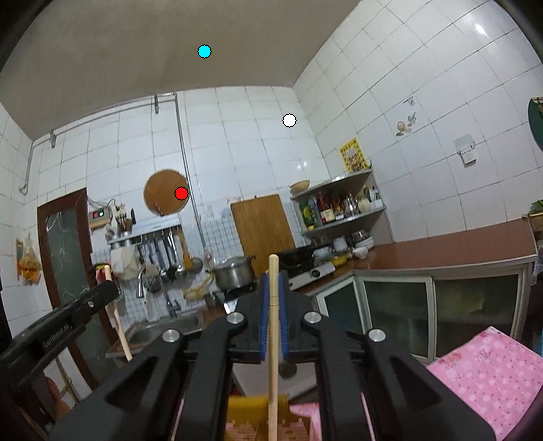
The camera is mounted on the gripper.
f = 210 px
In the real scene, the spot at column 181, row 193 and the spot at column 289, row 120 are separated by 4.4 ft, point to point.
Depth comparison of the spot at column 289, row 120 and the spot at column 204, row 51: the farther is the spot at column 289, row 120.
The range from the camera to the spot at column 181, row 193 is 4.8 ft.
